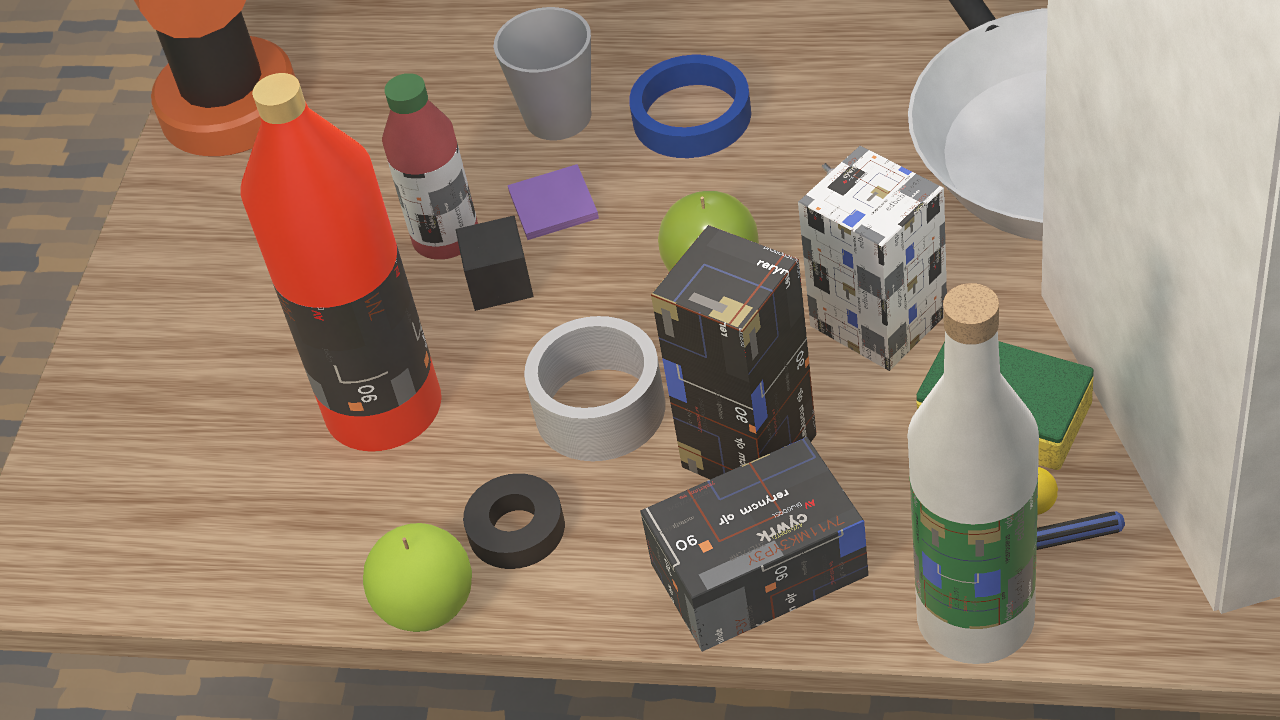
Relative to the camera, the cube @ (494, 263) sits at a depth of 1.60 m.
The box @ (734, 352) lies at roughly 1.36 m from the camera.
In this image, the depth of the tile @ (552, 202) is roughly 1.69 m.
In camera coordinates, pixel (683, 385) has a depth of 1.43 m.
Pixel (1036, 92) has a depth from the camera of 1.70 m.
